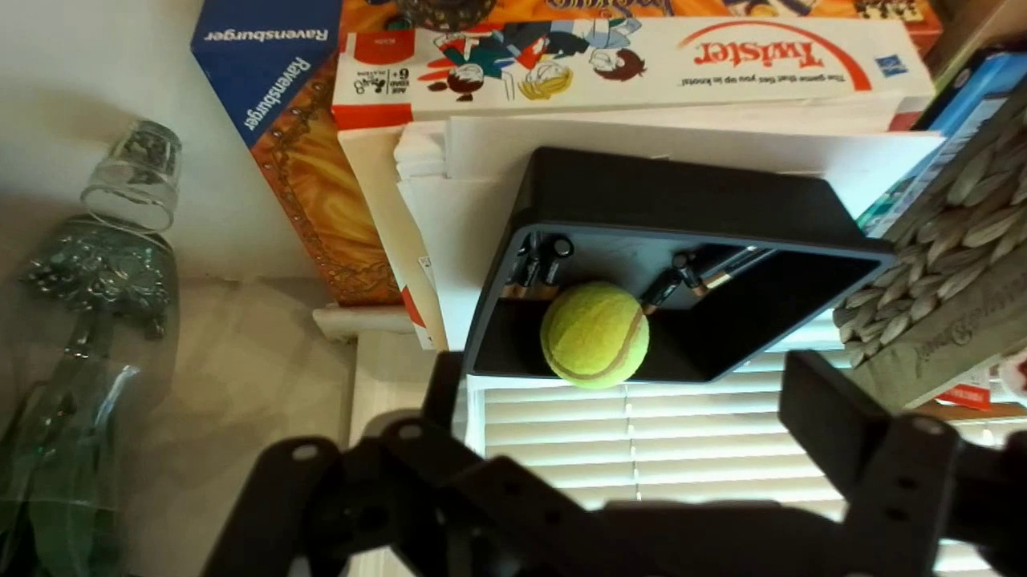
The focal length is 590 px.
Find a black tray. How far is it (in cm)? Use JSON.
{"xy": [681, 192], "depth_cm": 24.8}
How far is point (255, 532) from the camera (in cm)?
8.8
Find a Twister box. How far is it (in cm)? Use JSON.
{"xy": [627, 64], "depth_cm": 26.3}
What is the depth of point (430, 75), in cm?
26.1
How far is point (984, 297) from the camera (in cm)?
34.8
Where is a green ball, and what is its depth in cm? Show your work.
Pixel: (596, 336)
Endpoints: (539, 335), (649, 335)
Span in pixels = 649 − 539 = 110 px
True span ≈ 6.3 cm
Distance from the camera = focal length × true span ÷ span in pixels = 590 × 6.3 ÷ 110 = 33.8 cm
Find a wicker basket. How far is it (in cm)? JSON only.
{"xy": [947, 264], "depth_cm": 37.6}
